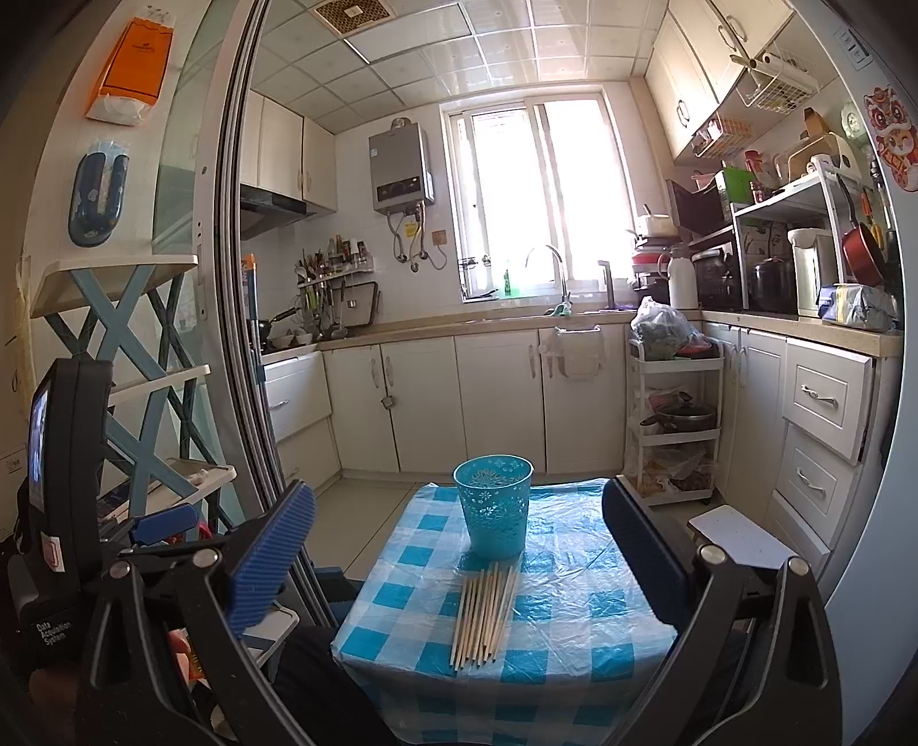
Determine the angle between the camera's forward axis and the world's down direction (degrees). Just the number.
81

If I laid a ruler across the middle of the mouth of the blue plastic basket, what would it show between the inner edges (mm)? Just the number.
121

